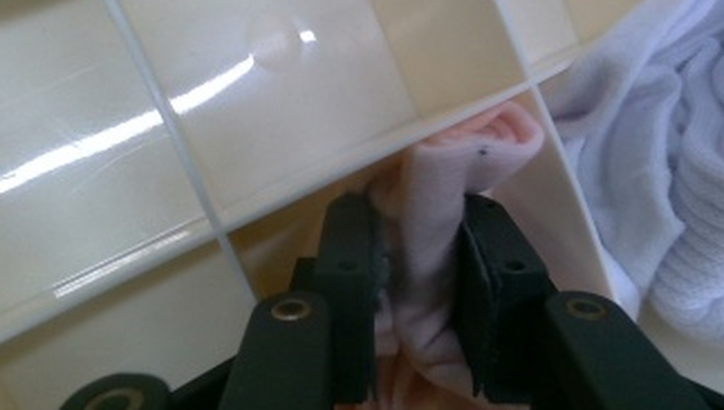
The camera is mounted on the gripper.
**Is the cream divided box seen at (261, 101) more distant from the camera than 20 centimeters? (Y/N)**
N

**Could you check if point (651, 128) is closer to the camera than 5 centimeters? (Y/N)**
N

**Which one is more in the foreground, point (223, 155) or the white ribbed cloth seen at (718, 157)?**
the white ribbed cloth seen at (718, 157)

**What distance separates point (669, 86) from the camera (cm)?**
8.6 centimeters

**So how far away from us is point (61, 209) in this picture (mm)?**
105 millimeters

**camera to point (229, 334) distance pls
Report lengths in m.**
0.116 meters

